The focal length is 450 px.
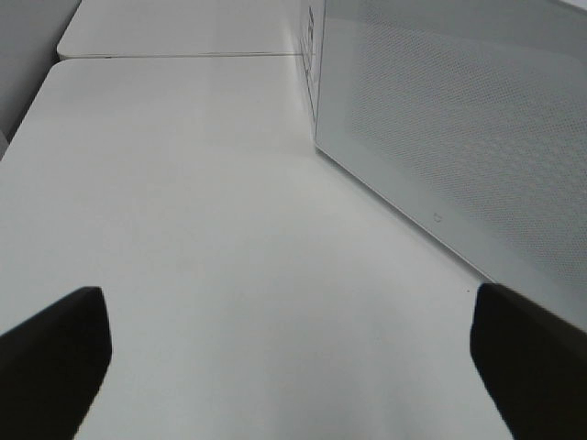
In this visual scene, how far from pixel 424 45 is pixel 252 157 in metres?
0.247

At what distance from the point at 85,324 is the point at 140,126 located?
1.659 ft

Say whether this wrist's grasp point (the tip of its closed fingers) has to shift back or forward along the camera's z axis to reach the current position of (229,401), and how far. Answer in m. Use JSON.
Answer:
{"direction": "forward", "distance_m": 0.221}

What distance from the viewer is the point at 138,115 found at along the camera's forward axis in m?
0.594

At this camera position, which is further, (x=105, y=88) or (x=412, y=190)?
(x=105, y=88)

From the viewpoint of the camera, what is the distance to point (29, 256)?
1.434ft

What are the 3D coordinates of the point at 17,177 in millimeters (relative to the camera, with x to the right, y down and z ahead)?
(-308, -25, 514)

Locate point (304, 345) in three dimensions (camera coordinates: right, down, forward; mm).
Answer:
(11, 120, 374)

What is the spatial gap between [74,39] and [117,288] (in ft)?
1.635

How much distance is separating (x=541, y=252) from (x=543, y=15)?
0.175 meters

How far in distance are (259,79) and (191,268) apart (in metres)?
0.330

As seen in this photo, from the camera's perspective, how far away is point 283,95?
2.047ft

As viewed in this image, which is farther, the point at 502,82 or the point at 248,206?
the point at 248,206

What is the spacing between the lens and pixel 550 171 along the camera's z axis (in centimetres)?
31.6

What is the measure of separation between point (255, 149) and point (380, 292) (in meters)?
0.235

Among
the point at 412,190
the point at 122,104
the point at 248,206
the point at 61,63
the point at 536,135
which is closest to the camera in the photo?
the point at 536,135

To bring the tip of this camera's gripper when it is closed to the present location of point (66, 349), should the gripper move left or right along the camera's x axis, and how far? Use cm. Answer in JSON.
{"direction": "left", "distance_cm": 4.9}

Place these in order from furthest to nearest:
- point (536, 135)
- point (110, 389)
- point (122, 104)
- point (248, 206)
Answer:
point (122, 104)
point (248, 206)
point (110, 389)
point (536, 135)

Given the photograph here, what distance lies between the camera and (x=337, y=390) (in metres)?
0.347

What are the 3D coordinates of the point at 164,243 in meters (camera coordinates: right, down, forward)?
(-0.125, 0.043, 0.448)

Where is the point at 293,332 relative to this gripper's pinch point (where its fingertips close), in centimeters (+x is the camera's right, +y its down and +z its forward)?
(0.1, 8.0, 26.1)

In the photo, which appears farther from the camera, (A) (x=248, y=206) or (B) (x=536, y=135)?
(A) (x=248, y=206)

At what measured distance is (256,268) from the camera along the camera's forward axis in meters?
0.427

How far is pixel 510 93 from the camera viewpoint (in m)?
0.314

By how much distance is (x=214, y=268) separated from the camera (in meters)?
0.427

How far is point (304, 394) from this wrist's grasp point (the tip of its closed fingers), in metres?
0.253

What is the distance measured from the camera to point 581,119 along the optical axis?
0.284m
